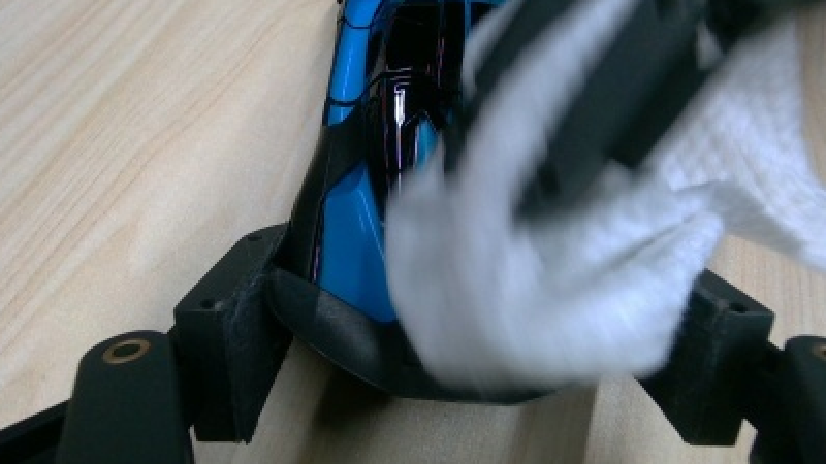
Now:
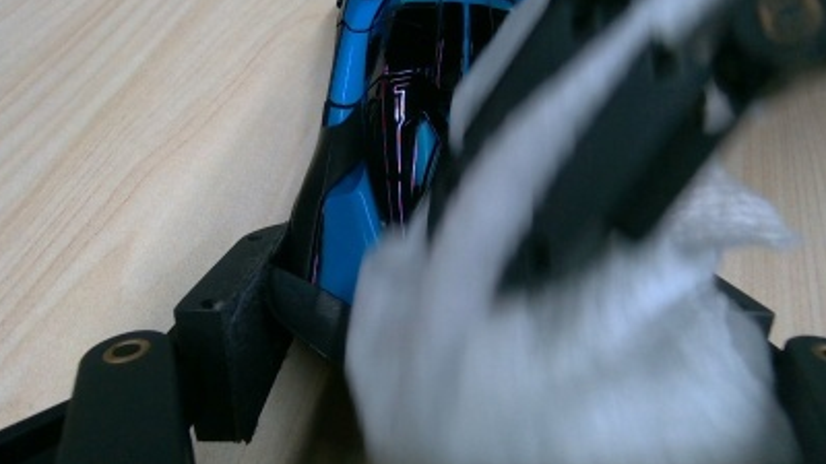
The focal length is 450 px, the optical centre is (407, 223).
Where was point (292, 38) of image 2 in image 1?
[294, 22]
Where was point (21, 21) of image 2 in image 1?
[26, 5]
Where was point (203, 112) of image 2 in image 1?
[207, 95]
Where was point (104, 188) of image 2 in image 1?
[110, 169]
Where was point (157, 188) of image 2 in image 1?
[163, 169]
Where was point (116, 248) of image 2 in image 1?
[123, 227]
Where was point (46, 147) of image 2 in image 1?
[53, 129]
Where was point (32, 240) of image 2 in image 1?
[41, 219]
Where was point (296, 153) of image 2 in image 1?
[298, 136]
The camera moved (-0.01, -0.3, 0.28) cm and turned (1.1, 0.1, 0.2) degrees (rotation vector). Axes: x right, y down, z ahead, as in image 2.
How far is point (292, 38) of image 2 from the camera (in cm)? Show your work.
Same point in image 1: (294, 22)
Lens distortion: small
Corrected for the turn = (294, 22) rotated by (-1.1, -0.1, -0.2) degrees = (293, 33)
Disparity in y = 33 - 38 = -5 px, too small to triangulate
Estimated depth ~ 14.7 cm
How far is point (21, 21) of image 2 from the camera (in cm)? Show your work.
Same point in image 1: (26, 5)
Lens distortion: small
Corrected for the turn = (26, 5) rotated by (-1.1, -0.1, -0.2) degrees = (27, 17)
Disparity in x = 27 - 21 = 6 px, too small to triangulate
Estimated depth ~ 14.5 cm
